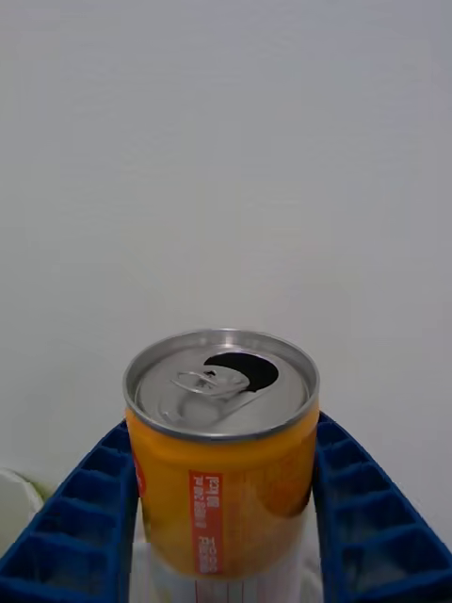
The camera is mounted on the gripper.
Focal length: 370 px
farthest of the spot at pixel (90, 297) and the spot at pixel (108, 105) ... the spot at pixel (90, 297)
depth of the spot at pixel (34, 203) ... 22 cm
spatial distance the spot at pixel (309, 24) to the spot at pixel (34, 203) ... 18 cm
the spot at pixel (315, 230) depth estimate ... 19 cm
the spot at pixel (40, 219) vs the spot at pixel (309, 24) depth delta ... 6 cm
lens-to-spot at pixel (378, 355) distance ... 20 cm
